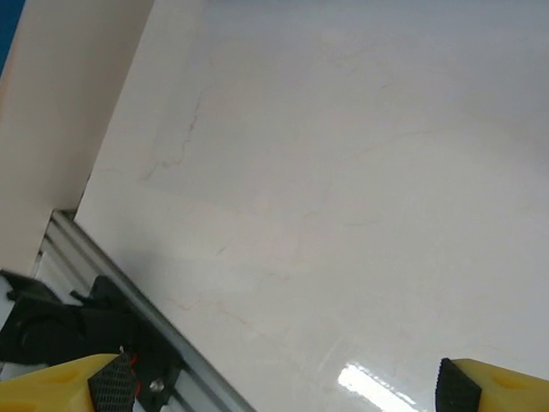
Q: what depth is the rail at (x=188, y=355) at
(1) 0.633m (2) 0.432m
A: (2)
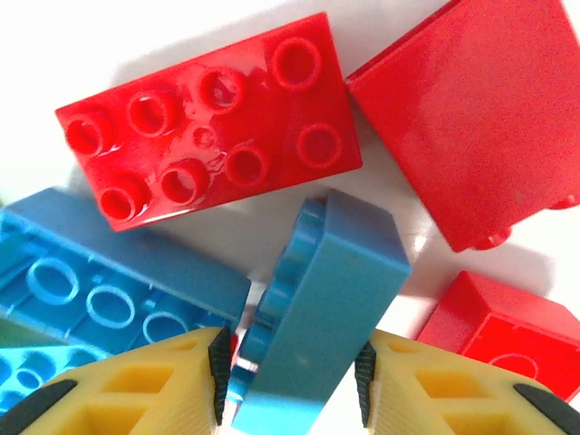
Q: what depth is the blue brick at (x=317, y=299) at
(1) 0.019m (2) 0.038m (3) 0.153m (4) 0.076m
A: (4)
